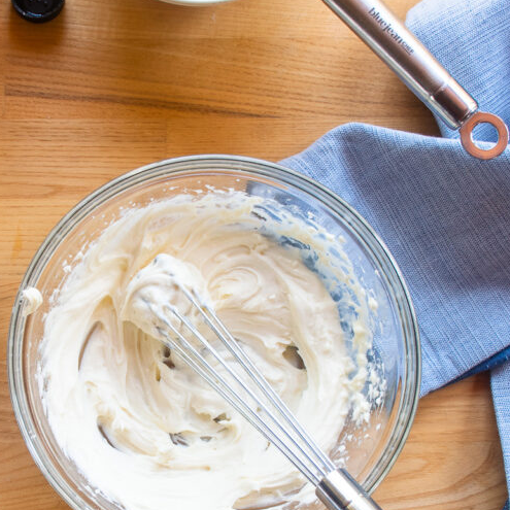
the glass mixing bowl at 381,350 distance to camera - 69.1 centimetres
